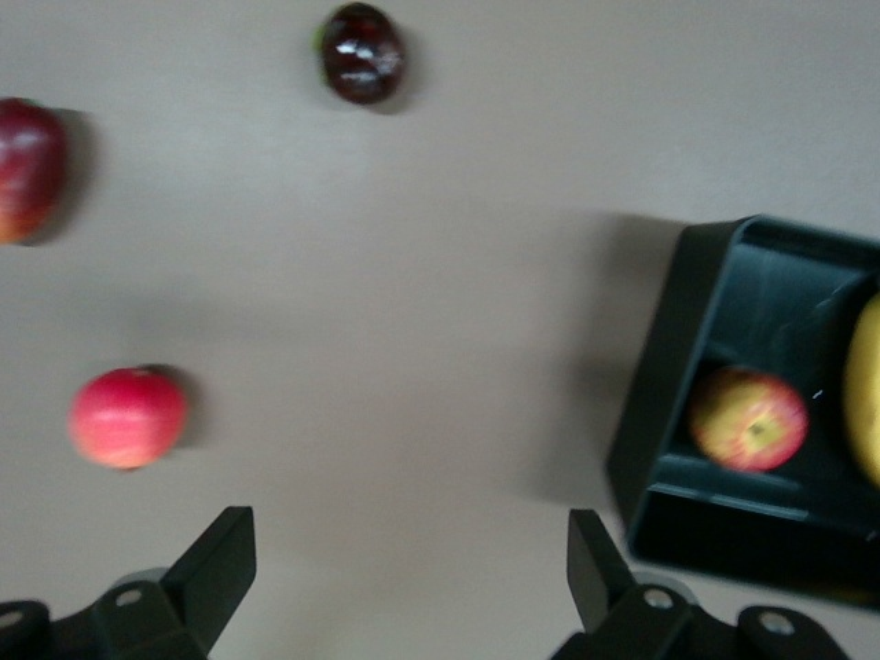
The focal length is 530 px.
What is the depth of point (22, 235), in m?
0.406
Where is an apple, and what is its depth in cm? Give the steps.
Position in the image: (747, 418)
Opposite edges: (737, 471), (758, 373)
Apparent span = √((758 - 737)² + (471 - 373)²) = 100 px
Real span ≈ 7.4 cm
Distance from the camera = focal length · real span / apparent span = 530 · 7.4 / 100 = 39.2 cm
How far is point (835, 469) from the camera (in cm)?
44.9
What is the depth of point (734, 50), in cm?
37.3
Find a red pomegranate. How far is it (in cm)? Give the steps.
Position in the image: (125, 417)
Opposite edges: (128, 367), (128, 469)
Apparent span = 469 - 367 = 102 px
Real span ≈ 7.9 cm
Distance from the camera = focal length · real span / apparent span = 530 · 7.9 / 102 = 41.0 cm
